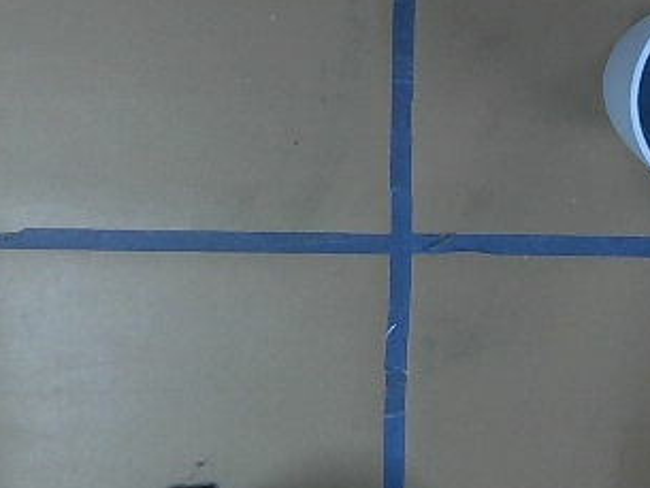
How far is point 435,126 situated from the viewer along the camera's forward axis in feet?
1.504

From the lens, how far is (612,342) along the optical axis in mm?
477

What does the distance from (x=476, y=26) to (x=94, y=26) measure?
0.569 feet

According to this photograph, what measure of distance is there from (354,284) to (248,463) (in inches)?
4.05

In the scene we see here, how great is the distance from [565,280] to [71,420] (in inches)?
9.68

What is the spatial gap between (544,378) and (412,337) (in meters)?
0.068

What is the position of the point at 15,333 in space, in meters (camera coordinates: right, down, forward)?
(-0.144, 0.041, 0.494)

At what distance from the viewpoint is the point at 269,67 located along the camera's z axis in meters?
0.457

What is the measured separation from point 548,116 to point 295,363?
169 mm

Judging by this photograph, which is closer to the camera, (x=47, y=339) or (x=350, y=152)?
(x=350, y=152)

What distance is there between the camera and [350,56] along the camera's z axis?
0.453 meters

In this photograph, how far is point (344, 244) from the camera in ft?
1.555

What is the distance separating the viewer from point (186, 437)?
501 mm

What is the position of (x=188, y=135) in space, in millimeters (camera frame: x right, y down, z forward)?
(-63, -51, 467)

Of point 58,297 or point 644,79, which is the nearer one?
point 644,79

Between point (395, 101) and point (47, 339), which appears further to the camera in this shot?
point (47, 339)

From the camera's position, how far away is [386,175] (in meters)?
0.465

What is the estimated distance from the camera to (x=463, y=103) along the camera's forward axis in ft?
1.493

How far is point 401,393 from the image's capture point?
1.604 ft

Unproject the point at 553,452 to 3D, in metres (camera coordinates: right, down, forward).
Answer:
(0.112, 0.103, 0.491)

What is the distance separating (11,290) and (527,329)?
244 millimetres
